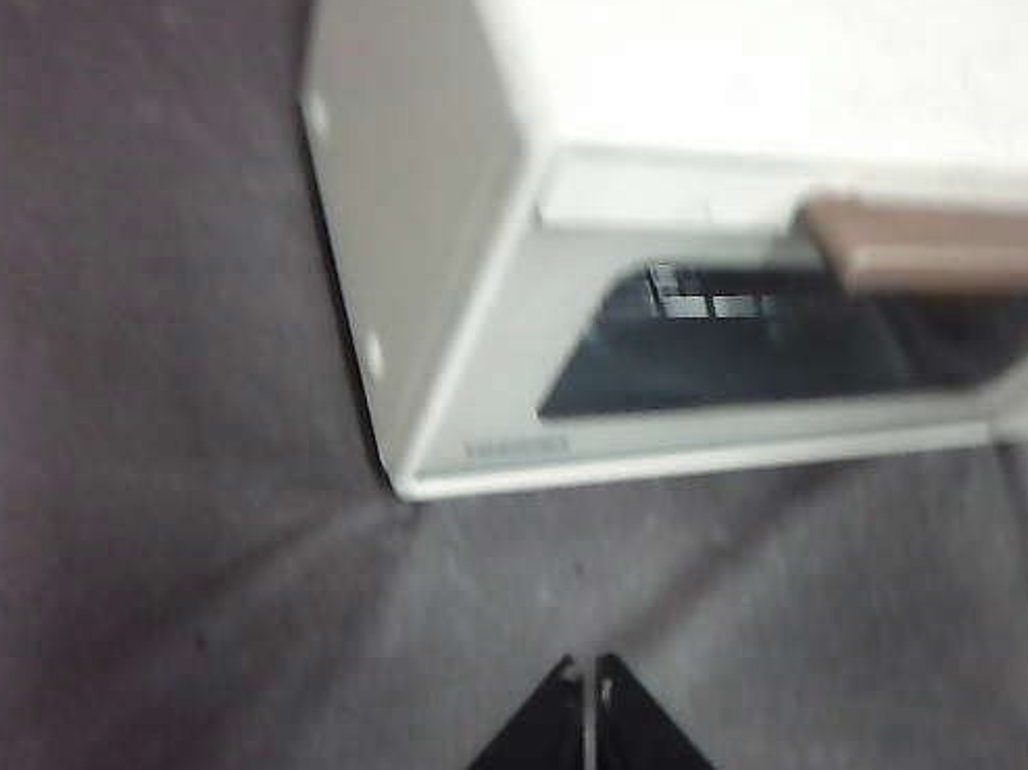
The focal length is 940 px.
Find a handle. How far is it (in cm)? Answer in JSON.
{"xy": [883, 249], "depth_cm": 24.4}
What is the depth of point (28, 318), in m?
0.361
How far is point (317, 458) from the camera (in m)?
0.374
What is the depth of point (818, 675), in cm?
40.3
